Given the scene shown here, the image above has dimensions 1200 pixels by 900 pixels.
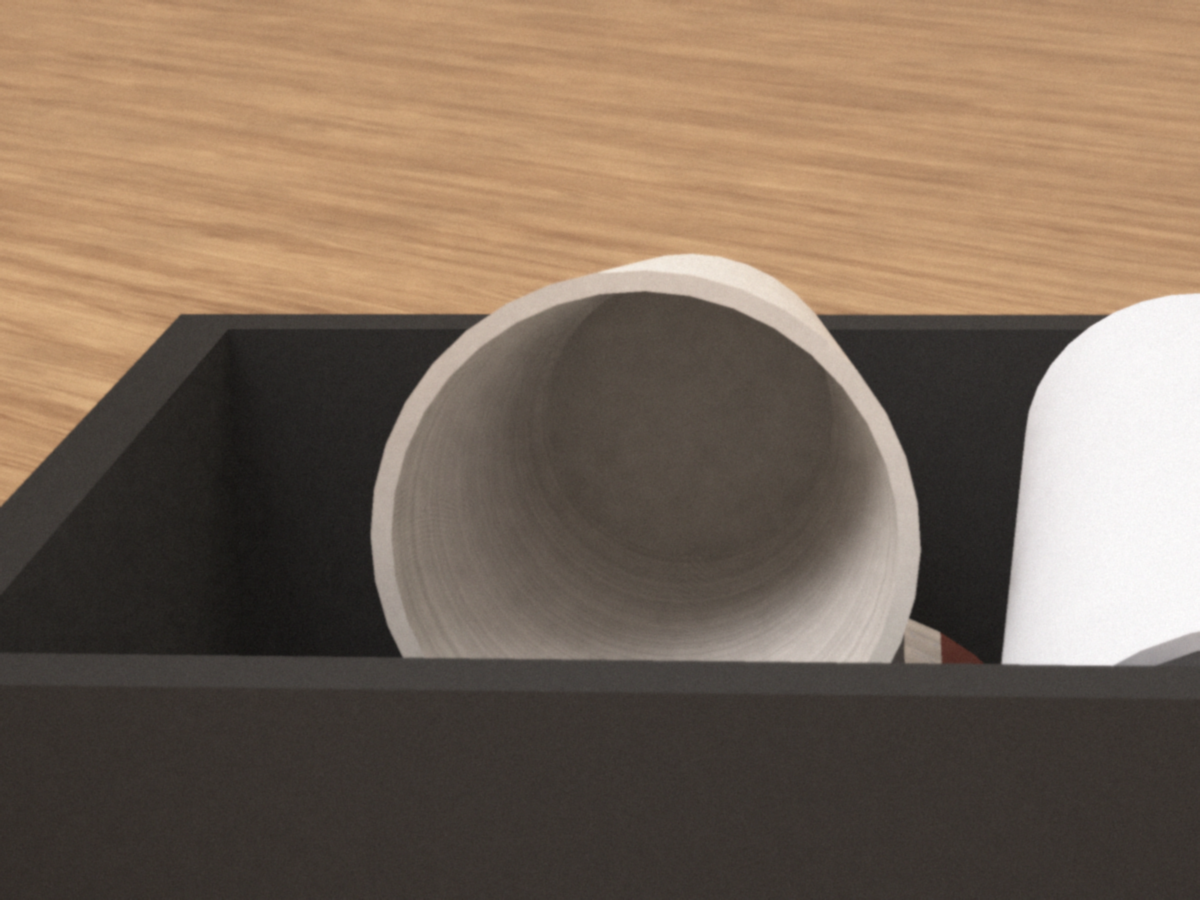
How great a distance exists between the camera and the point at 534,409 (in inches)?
20.45

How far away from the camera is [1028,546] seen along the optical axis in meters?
0.456

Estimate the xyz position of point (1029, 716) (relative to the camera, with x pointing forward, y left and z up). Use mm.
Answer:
(379, -53, -33)

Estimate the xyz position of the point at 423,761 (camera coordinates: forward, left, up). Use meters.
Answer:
(0.388, 0.022, -0.040)

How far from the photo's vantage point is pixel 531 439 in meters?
0.518

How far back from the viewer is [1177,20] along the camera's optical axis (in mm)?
1733

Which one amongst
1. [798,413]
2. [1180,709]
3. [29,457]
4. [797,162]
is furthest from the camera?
[797,162]

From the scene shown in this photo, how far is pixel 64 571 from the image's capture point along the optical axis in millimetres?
458

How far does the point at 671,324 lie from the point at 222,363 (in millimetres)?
93

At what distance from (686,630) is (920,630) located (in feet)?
0.143

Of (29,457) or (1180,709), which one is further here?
(29,457)

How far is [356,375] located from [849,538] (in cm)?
12.6

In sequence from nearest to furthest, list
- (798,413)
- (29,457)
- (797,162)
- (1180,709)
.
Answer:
(1180,709)
(798,413)
(29,457)
(797,162)

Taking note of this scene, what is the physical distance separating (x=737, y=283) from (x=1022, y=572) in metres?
0.061

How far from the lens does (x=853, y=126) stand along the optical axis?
143.2 cm

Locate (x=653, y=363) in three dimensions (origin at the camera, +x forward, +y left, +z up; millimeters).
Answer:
(525, -9, 15)

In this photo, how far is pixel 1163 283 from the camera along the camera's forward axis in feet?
3.645

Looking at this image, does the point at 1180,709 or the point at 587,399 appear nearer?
the point at 1180,709

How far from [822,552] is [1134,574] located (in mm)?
90

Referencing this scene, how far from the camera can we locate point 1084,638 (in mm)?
408

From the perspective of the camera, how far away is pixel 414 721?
0.386 metres

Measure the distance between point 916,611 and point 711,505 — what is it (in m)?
0.064

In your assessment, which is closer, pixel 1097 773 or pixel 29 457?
pixel 1097 773
